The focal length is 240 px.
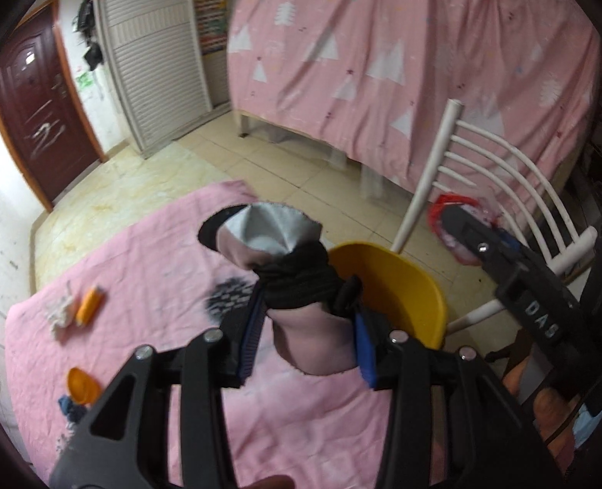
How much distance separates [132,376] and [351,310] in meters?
0.088

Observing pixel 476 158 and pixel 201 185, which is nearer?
pixel 476 158

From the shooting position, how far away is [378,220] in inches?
48.81

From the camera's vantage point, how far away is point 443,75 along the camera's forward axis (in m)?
0.685

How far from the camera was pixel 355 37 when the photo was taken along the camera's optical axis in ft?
2.543

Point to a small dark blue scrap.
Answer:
(72, 410)

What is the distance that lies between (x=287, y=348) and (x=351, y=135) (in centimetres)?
119.3

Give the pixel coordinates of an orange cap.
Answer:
(82, 385)

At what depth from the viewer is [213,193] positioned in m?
0.276

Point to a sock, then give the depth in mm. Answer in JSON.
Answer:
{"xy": [298, 285], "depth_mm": 93}

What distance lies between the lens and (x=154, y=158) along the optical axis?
5.346 feet

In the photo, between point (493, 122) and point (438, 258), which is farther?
point (438, 258)

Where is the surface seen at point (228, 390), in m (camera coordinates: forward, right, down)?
(0.162, -0.060, 0.120)

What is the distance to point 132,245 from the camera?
243 mm

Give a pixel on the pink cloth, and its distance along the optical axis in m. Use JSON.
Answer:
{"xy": [155, 270], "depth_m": 0.227}

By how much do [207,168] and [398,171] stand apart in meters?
1.224

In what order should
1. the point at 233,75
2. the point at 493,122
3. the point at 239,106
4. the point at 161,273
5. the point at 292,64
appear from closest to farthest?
the point at 161,273
the point at 493,122
the point at 292,64
the point at 233,75
the point at 239,106

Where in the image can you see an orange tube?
(89,304)

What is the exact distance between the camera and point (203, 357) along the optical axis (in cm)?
6.6

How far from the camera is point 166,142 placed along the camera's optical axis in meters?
1.702

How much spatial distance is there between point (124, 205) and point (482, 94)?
2.201 meters

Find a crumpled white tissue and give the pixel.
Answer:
(60, 310)

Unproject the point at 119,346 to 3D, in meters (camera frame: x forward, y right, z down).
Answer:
(0.175, -0.187, 0.108)
